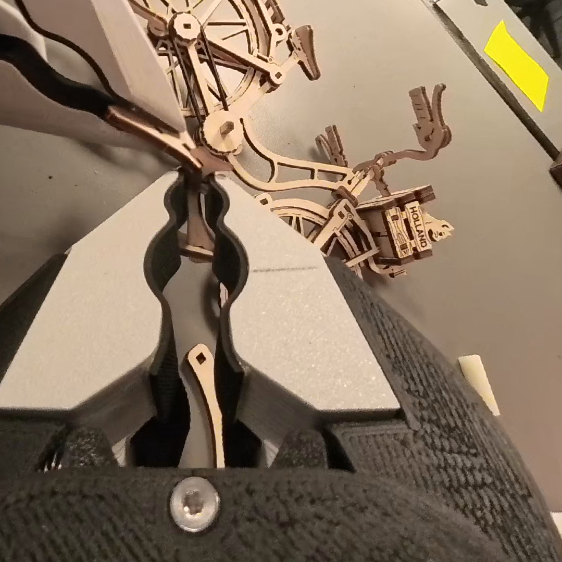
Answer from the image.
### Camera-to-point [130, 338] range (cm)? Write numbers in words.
Seven centimetres.

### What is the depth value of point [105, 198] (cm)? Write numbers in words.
Fifteen centimetres.

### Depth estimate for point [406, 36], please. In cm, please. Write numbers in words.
Thirty-two centimetres.

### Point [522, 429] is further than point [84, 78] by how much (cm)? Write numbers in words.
Ten centimetres.

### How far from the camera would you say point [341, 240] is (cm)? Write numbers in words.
Nineteen centimetres.

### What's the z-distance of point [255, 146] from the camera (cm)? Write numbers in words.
Seventeen centimetres.

